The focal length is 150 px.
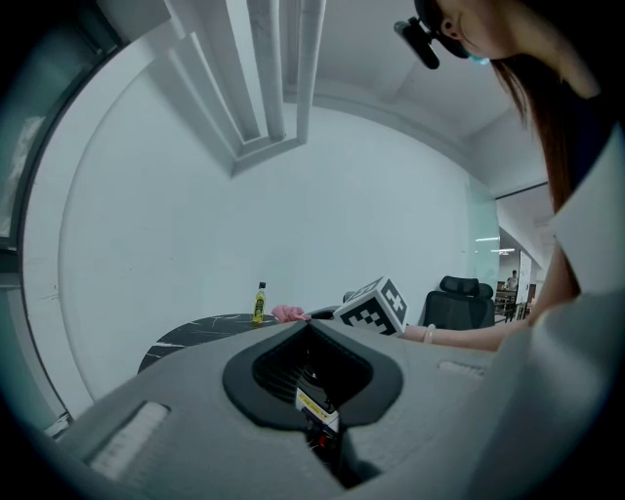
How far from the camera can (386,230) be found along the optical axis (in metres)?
1.09

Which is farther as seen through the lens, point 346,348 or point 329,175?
point 329,175

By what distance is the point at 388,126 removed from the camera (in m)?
1.18

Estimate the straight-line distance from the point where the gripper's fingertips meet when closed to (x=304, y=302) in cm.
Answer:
97.8

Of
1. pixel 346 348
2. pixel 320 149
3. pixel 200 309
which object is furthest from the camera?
pixel 320 149

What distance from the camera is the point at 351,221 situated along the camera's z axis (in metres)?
1.08

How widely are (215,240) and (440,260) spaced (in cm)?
195.5

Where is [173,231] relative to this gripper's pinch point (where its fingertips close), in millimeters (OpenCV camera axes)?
(-706, -138, 483)

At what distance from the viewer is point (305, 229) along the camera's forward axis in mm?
1055

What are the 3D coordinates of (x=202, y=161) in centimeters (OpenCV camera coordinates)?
(-63.8, -51.7, 68.8)

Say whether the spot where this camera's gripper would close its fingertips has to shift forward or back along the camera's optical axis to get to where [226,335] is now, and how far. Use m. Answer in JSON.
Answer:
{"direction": "forward", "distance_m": 0.400}

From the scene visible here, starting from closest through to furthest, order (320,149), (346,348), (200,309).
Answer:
(346,348) → (200,309) → (320,149)

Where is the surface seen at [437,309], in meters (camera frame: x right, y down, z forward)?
(1.118, 0.537, 1.013)

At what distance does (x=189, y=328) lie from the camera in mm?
463

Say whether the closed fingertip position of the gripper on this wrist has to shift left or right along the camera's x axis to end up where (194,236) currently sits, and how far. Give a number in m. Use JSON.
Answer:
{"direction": "left", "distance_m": 0.714}

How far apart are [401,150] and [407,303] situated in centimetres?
143.6

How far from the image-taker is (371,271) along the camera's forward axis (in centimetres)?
107.0

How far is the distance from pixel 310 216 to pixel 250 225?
1.451 ft

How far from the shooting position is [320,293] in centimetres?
103.8

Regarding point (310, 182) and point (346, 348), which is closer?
point (346, 348)

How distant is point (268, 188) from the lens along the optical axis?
3.470 feet

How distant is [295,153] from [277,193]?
1.268 feet

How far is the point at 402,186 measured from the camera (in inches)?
44.58

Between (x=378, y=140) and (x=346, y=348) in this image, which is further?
(x=378, y=140)

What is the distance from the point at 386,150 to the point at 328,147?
56.1cm

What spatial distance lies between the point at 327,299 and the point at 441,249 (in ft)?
3.87

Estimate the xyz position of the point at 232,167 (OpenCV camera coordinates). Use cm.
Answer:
(-62.9, -66.1, 103.6)
